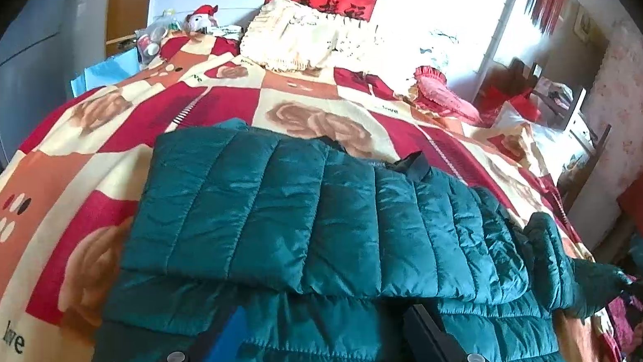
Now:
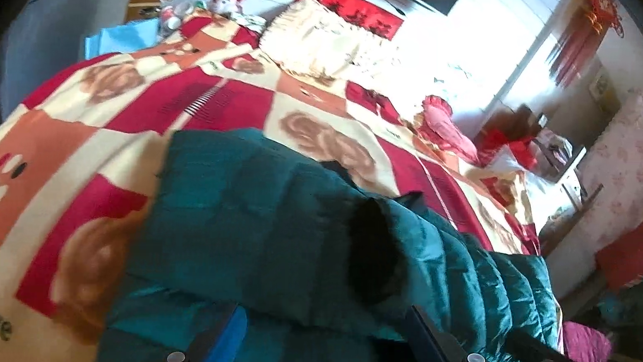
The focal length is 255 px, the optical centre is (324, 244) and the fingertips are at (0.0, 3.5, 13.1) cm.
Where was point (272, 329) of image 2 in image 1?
[264, 301]
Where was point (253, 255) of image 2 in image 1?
[238, 231]
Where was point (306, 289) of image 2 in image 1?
[297, 256]
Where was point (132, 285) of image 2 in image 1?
[124, 278]
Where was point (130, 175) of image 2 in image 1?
[124, 186]
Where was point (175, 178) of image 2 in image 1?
[157, 173]
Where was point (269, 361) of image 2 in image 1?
[264, 336]
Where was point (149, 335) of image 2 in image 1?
[141, 323]
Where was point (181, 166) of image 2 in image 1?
[162, 162]
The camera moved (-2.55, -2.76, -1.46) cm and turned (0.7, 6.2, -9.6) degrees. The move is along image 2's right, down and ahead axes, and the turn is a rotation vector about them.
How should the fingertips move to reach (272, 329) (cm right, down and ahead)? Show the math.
Match in image 1: (264, 301)
Lens distortion: small
Corrected for the turn = (264, 301) rotated by (-0.7, -6.2, 9.6) degrees = (225, 293)
Shift in x = 225 - 272 = -47 px
Pixels from centre = 225 - 324 = -99 px
Depth = (focal length * move right - pixels from centre * move ahead) / shift = (255 * (-2.55) - (-99) * (-1.46)) / (-47) = (-650.25 - 144.54) / (-47) = -794.79 / (-47) = 16.9 cm
Right of the camera: about -3.7 cm
Down from the camera: about 5.9 cm
From the fingertips = (right, down, depth) - fingertips = (-3.7, 5.9, 16.9) - (0.0, 3.5, 13.1) = (-3.7, 2.4, 3.8) cm
Between the fingers? no
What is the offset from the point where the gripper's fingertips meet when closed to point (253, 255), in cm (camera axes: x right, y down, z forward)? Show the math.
Match in image 1: (238, 231)
Lens distortion: small
Corrected for the turn = (238, 231) rotated by (-0.7, -6.2, 9.6) degrees = (210, 216)
Shift in x = 210 - 253 = -43 px
Pixels from centre = 210 - 324 = -114 px
Depth = (focal length * move right - pixels from centre * move ahead) / shift = (255 * (-2.55) - (-114) * (-1.46)) / (-43) = (-650.25 - 166.44) / (-43) = -816.69 / (-43) = 19.0 cm
Right of the camera = (x - centre x) * depth / focal length = (253 - 324) * 19.0 / 255 = -5.3 cm
Down from the camera = (y - centre y) * depth / focal length = (255 - 244) * 19.0 / 255 = 0.8 cm
From the fingertips = (right, down, depth) - fingertips = (-5.3, 0.8, 19.0) - (0.0, 3.5, 13.1) = (-5.3, -2.7, 5.9) cm
Between the fingers? no
